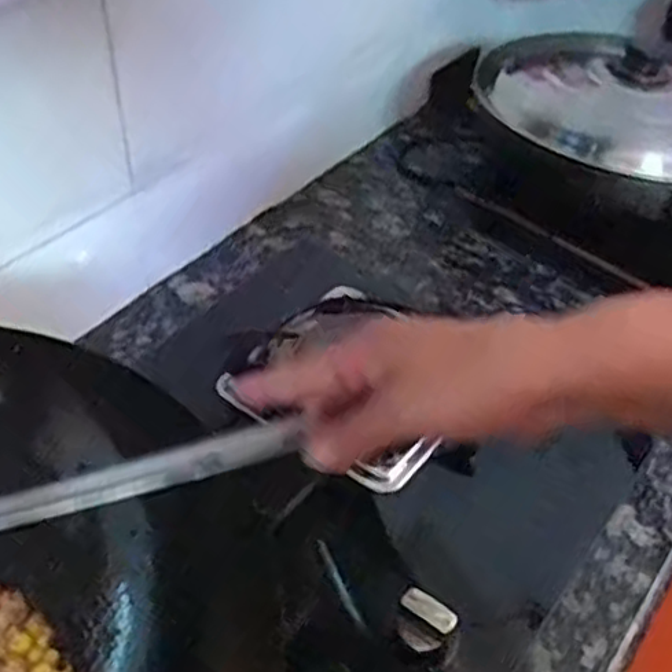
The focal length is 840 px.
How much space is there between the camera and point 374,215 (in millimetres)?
983

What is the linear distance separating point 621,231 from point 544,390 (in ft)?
1.91

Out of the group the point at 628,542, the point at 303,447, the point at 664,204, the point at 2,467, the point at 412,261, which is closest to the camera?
the point at 303,447

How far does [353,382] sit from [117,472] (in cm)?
10.8

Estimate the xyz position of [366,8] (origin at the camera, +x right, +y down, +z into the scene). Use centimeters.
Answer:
(4.6, -47.8, 126.6)

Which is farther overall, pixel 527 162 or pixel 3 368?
pixel 527 162

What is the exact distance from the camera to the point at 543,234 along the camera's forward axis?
0.90 meters

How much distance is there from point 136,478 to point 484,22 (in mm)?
1064

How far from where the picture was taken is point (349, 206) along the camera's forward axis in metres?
0.99

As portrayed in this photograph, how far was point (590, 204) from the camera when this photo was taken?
835 mm

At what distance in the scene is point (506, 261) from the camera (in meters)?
0.95

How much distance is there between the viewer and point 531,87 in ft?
2.87

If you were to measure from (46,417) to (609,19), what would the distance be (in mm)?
925

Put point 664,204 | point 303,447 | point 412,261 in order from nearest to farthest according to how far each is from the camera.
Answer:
point 303,447 < point 664,204 < point 412,261

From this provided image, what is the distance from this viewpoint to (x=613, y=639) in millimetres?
588

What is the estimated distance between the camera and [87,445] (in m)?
0.52

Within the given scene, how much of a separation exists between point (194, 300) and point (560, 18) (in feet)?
2.25

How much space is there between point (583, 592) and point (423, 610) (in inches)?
5.68

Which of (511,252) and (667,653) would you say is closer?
(511,252)

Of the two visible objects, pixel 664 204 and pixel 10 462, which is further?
pixel 664 204

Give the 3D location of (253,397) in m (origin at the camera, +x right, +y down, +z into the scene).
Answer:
(-0.039, 0.030, 0.398)

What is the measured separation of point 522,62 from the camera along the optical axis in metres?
0.94

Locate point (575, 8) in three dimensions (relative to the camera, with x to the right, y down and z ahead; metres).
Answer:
(0.322, -0.437, 1.143)
